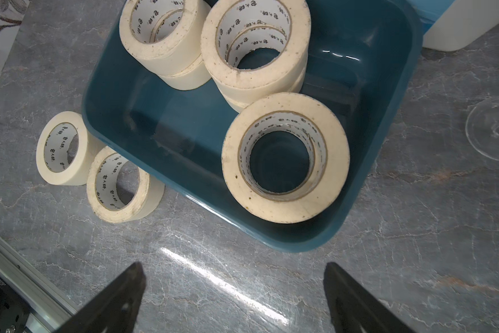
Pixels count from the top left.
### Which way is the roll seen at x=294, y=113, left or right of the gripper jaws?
Right.

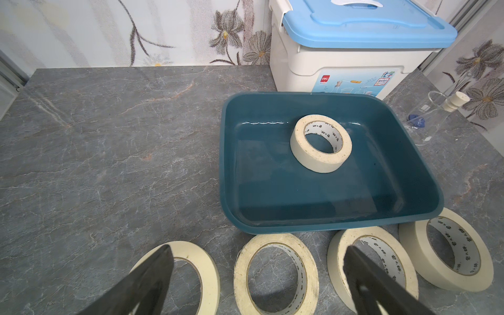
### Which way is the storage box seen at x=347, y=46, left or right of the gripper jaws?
Right.

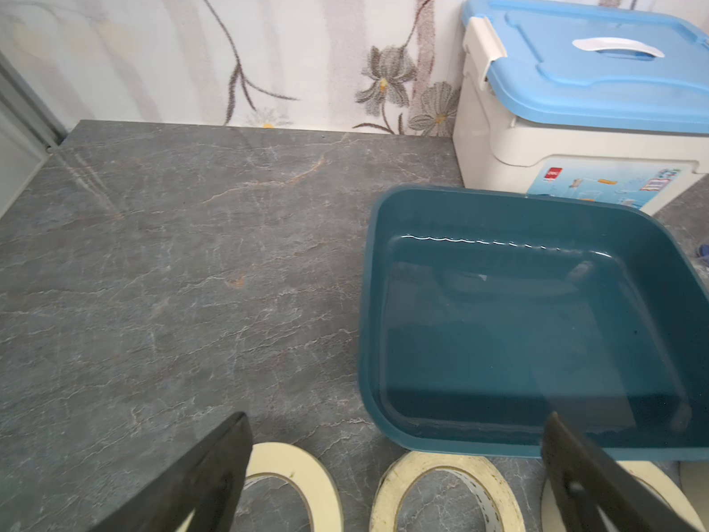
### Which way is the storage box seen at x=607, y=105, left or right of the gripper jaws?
Right.

